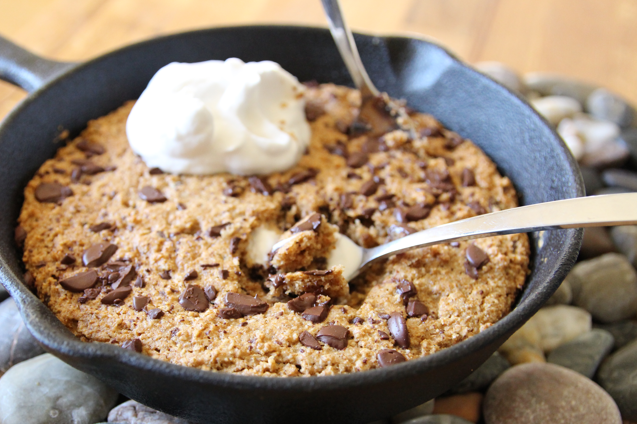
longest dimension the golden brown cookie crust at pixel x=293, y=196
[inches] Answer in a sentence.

The length of the golden brown cookie crust at pixel x=293, y=196 is about 5.6 in.

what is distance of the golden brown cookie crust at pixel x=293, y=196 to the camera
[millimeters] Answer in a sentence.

The distance between the lens and the golden brown cookie crust at pixel x=293, y=196 is 243 mm.

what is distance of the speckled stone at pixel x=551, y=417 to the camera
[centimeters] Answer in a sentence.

In camera coordinates, the speckled stone at pixel x=551, y=417 has a depth of 22.0 cm.

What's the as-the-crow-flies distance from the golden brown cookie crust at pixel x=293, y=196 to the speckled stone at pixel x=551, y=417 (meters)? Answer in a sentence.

As the crow flies, the golden brown cookie crust at pixel x=293, y=196 to the speckled stone at pixel x=551, y=417 is 0.095 m.

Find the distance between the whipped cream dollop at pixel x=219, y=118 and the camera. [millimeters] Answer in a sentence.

Along the camera's viewing axis, the whipped cream dollop at pixel x=219, y=118 is 246 mm out.

